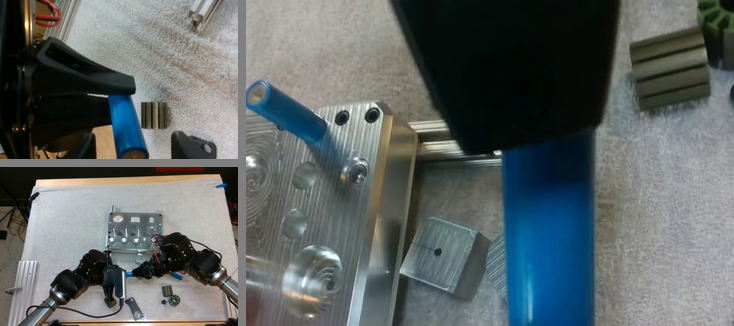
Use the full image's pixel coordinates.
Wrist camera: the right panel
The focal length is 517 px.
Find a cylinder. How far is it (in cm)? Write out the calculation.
Location: (551, 257)
Opposite edges: (506, 270), (593, 270)
Size in pixels = 593 - 506 = 87 px
True size: about 1.5 cm
Distance from the camera = focal length * true size / size in pixels = 517 * 1.5 / 87 = 8.9 cm
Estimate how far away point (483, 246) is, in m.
0.316
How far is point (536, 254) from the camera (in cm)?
8.3
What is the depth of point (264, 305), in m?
0.303
